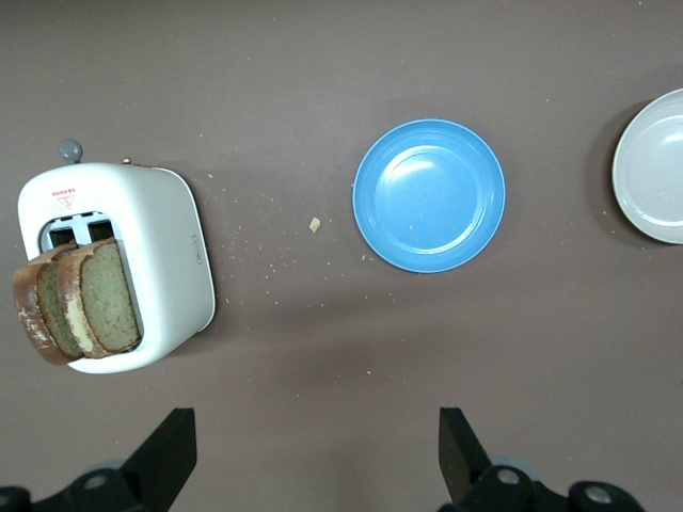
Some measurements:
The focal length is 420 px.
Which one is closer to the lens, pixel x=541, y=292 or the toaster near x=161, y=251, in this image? The toaster near x=161, y=251
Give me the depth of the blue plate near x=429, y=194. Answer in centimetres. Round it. About 55 cm
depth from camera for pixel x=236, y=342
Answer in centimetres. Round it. About 60 cm
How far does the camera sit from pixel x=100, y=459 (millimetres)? About 630 mm
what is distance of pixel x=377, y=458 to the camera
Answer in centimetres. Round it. About 62 cm
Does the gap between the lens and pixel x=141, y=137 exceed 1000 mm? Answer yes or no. No
